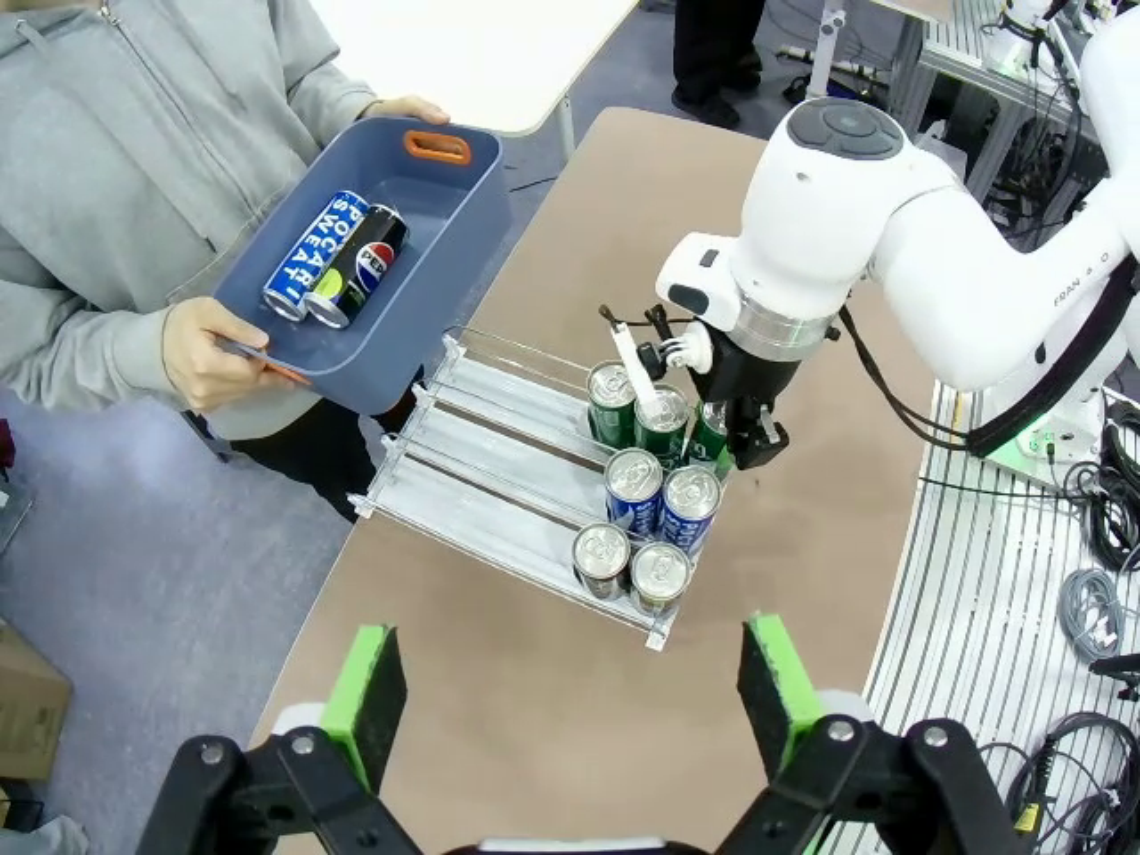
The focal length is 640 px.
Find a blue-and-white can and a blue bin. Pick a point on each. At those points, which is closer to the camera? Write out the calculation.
Blue-and-white can: pixel (690, 497), depth ≈ 55.4 cm
Blue bin: pixel (440, 177), depth ≈ 62.6 cm
Compare the depths: 55.4 < 62.6
Closer to the camera: blue-and-white can
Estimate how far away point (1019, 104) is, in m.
1.271
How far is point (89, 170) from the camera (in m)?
0.408
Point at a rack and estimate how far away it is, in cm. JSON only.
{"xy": [492, 467], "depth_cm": 72.9}
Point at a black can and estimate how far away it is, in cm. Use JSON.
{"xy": [369, 250], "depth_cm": 55.0}
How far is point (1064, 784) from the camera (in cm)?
60.2
